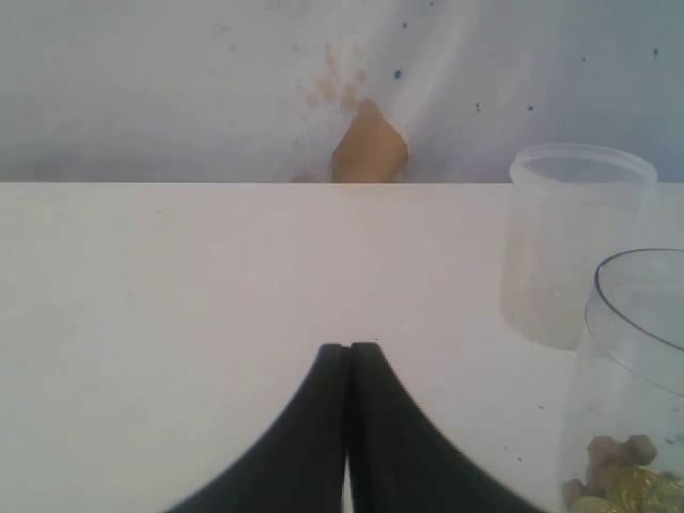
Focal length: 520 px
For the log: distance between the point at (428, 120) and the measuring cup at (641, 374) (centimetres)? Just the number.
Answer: 49.7
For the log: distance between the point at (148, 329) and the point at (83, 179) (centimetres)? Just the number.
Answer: 38.0
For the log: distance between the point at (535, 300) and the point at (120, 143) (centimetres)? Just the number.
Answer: 55.3
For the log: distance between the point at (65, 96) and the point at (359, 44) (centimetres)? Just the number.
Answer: 36.7
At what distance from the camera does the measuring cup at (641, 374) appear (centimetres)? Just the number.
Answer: 23.0
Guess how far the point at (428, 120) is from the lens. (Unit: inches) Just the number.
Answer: 26.8
